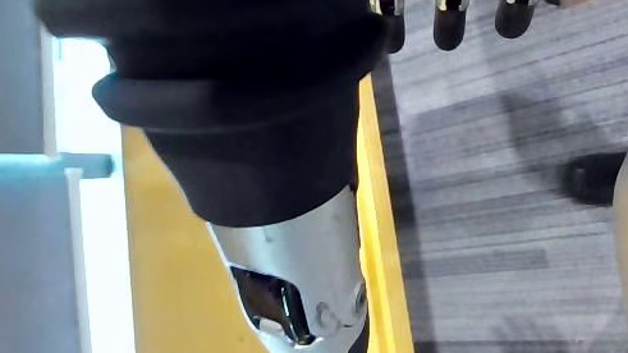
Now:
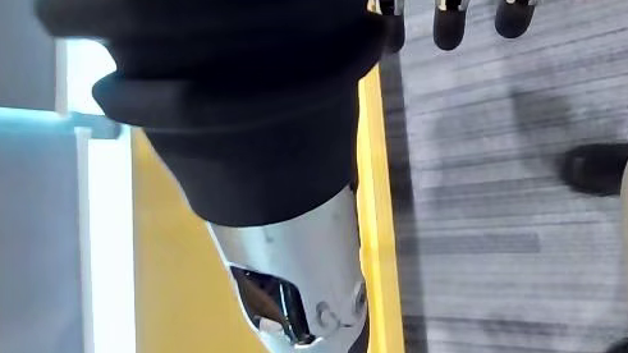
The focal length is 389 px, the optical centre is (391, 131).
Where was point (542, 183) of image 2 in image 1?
[545, 197]
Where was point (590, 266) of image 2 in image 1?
[600, 279]
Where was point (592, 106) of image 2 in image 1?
[588, 117]
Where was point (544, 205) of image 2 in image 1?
[548, 219]
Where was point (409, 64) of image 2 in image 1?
[402, 84]
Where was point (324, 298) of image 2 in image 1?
on the gripper
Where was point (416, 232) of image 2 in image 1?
[420, 254]
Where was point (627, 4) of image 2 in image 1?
[614, 14]
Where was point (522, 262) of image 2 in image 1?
[531, 279]
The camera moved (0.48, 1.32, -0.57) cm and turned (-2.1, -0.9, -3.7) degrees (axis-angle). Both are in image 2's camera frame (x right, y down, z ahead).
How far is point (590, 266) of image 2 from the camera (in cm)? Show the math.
Same point in image 1: (600, 279)
Lens distortion: small
Without the rotation = (600, 279) rotated by (2.1, 0.9, 3.7) degrees = (595, 277)
Parallax in y = 277 - 266 = 11 px
Pixels from centre = 277 - 131 = 146 px
Depth = (focal length * move down - pixels from centre * move ahead) / parallax = (389 * 1.32 - 146 * (-0.57)) / 11 = (513.48 - (-83.22)) / 11 = 596.7 / 11 = 54.2 cm
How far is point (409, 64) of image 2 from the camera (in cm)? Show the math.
Same point in image 1: (402, 84)
Lens distortion: small
Without the rotation = (402, 84) rotated by (2.1, 0.9, 3.7) degrees = (412, 70)
Parallax in y = 70 - 64 = 6 px, too small to triangulate
Estimated depth ~ 68.6 cm
